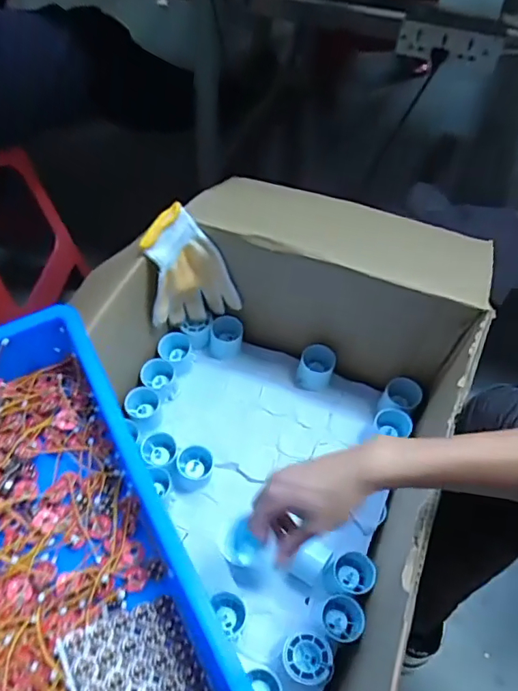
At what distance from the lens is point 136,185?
3.548 ft

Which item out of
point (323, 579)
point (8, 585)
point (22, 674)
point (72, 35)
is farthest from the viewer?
point (72, 35)

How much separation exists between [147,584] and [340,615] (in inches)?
11.72

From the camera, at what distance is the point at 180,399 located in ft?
2.472

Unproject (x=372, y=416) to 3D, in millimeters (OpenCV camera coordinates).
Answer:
(169, 108, 768)

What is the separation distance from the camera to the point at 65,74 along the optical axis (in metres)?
0.840

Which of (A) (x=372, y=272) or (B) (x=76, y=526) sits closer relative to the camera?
(B) (x=76, y=526)

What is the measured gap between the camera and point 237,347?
2.664 ft

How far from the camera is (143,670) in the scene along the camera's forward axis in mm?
364

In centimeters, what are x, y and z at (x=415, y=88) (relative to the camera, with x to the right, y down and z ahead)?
(45.8, -75.2, 163.7)

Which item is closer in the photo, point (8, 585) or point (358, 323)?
point (8, 585)

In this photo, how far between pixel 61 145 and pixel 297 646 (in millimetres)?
893

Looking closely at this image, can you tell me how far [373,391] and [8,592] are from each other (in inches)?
23.00

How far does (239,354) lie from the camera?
2.682 ft

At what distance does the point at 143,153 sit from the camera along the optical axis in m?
1.039

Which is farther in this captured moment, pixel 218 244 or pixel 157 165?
pixel 157 165

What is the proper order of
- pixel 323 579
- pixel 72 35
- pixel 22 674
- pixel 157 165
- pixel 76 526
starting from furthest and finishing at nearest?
pixel 157 165 > pixel 72 35 > pixel 323 579 > pixel 76 526 > pixel 22 674

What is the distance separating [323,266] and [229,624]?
45.5 cm

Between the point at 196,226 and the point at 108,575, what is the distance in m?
0.434

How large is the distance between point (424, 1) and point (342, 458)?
862mm

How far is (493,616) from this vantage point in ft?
2.595

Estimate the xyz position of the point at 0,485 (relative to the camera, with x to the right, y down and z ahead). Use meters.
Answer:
(-0.237, 0.128, 0.437)

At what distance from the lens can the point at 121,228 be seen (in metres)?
1.144
